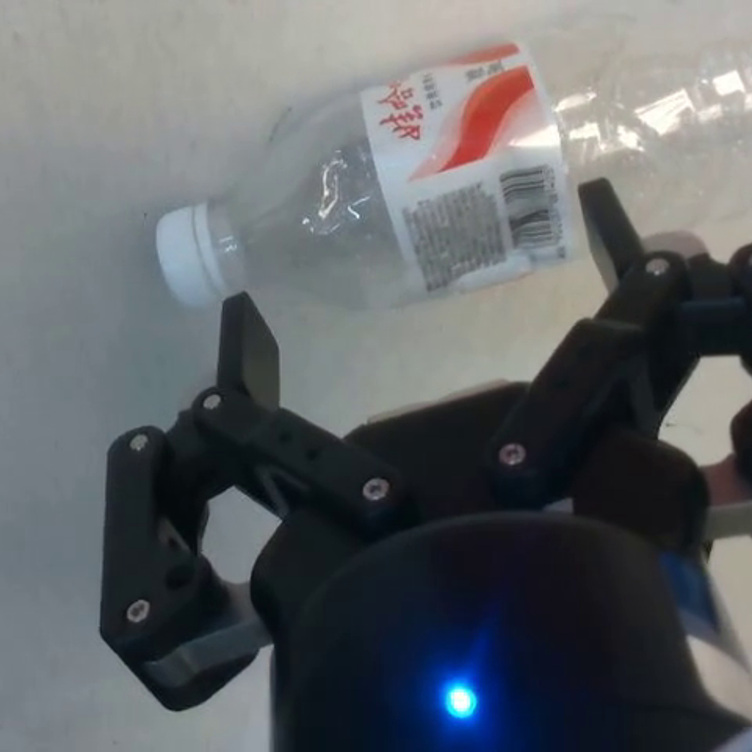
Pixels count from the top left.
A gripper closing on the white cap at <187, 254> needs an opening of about 1.7 cm.
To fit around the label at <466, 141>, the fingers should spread 4.7 cm.
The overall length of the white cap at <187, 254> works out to 3.0 cm.
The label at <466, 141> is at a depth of 25.4 cm.
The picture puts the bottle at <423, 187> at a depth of 25.8 cm.
